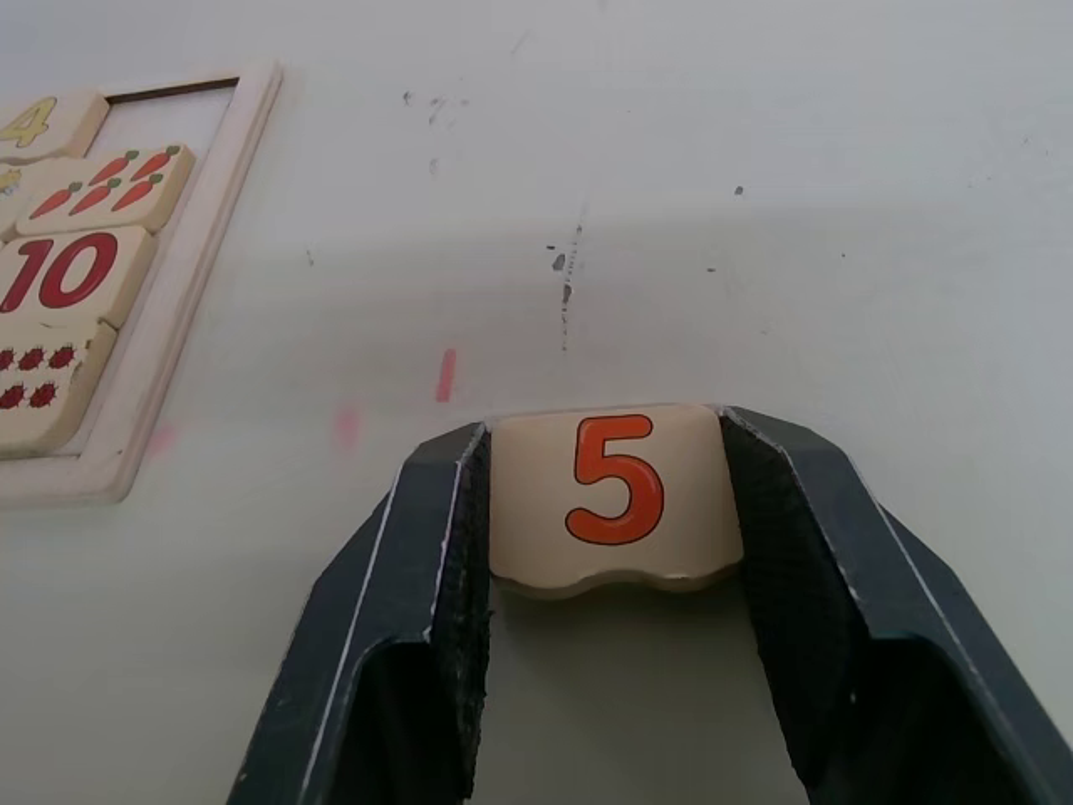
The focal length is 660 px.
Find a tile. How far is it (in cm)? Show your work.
Pixel: (606, 495)
Endpoints: (608, 412), (617, 581)
Span in pixels = sqrt((617 - 608)^2 + (581 - 412)^2) = 169 px
Real span ≈ 2.5 cm
Distance from the camera = focal length * real span / span in pixels = 660 * 2.5 / 169 = 9.8 cm
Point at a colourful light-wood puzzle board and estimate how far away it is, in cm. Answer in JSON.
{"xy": [113, 227], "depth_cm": 14.3}
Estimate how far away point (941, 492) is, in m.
0.09
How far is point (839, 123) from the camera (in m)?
0.13
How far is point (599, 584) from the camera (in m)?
0.09
